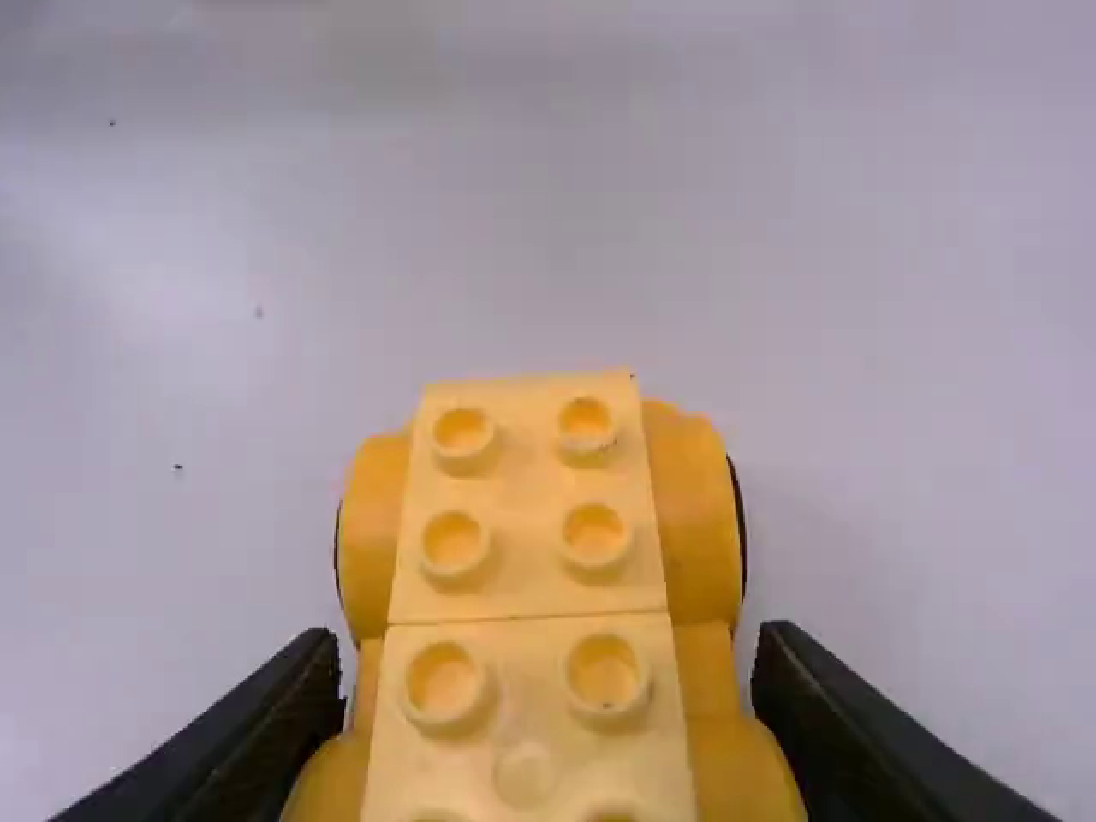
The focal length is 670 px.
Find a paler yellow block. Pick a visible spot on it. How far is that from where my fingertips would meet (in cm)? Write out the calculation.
Where the fingertips would meet: pixel (555, 665), depth ≈ 9.5 cm
Paler yellow block: pixel (526, 720), depth ≈ 7.0 cm
Ahead = object depth - fingertip depth = 7.0 - 9.5 = -2.5 cm
Right of the fingertips ≈ -0.3 cm
Down from the fingertips ≈ -0.4 cm
Total distance = sqrt(ahead^2 + right^2 + down^2) = sqrt((-2.5)^2 + (-0.3)^2 + (-0.4)^2) = 2.5 cm
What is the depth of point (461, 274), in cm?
17.5
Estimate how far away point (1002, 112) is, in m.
0.203
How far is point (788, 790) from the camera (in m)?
0.074
